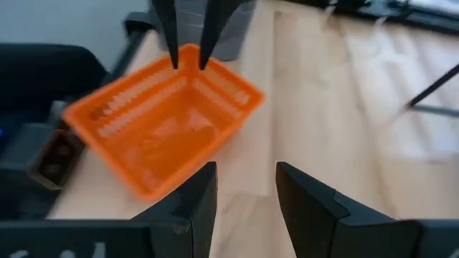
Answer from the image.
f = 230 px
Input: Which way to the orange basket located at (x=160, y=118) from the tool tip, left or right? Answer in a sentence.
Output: In this image, the orange basket sits on the gripper's left.
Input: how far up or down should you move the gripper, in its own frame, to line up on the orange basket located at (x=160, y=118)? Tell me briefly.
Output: Move 1.2 inches down.
